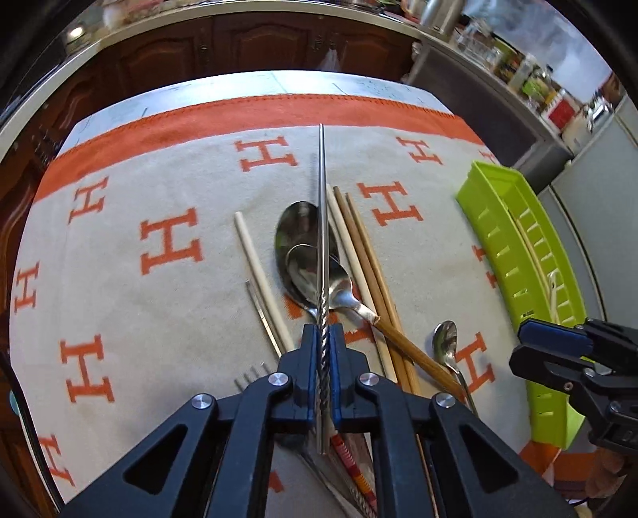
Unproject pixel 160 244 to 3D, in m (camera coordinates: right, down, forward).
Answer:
(-0.107, -0.018, 0.142)

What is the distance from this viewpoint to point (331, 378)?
8.4 cm

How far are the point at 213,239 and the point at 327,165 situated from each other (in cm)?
11.3

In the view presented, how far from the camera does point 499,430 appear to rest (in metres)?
0.128

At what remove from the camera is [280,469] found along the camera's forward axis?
4.05 inches

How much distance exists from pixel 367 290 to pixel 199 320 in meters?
0.104

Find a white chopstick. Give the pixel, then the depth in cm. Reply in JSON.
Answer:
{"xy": [255, 267], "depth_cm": 14.7}

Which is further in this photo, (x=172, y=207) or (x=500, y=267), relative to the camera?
(x=500, y=267)

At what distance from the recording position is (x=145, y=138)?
0.588ft

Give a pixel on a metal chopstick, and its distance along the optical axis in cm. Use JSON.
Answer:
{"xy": [321, 223], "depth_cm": 14.7}

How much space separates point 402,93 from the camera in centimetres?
32.9

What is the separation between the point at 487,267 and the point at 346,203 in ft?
0.477

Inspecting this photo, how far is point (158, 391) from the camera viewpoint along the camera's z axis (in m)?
0.107

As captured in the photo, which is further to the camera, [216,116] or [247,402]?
[216,116]

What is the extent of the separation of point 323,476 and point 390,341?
9.3 cm

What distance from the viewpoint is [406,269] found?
6.69 inches

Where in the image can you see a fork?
[249,375]

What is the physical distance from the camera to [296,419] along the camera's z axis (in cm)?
6.5

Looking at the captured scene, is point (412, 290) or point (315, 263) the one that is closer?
point (315, 263)

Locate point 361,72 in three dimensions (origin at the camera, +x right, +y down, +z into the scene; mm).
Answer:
(170, -758, 702)
